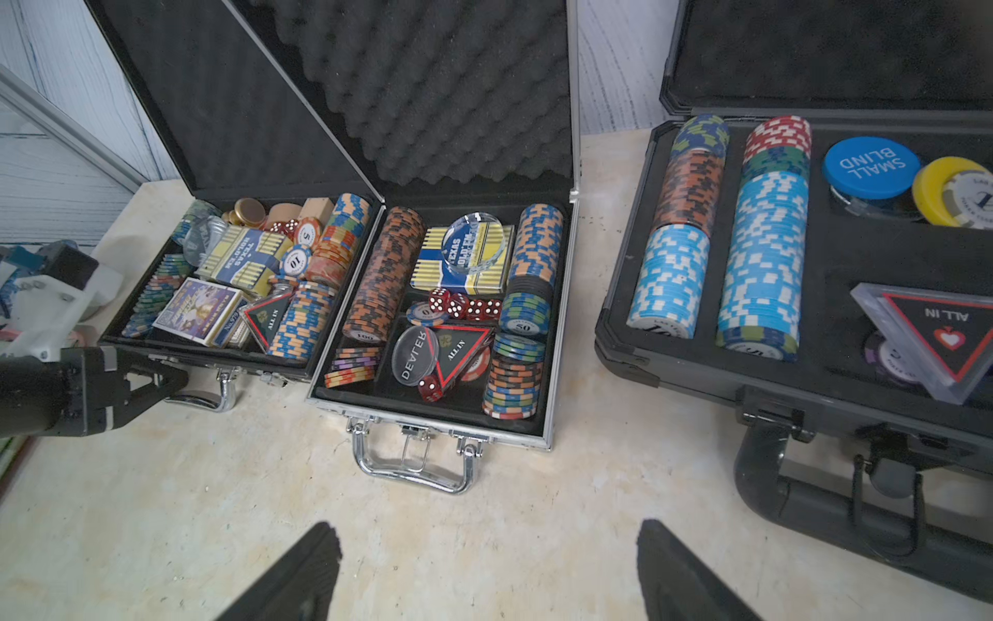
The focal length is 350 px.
Measured at the fingertips, my distance to the chrome handle @ (x=398, y=471) is 19.1 cm.
Measured at the fingertips, my distance to the black case @ (x=881, y=68) is 37.2 cm.
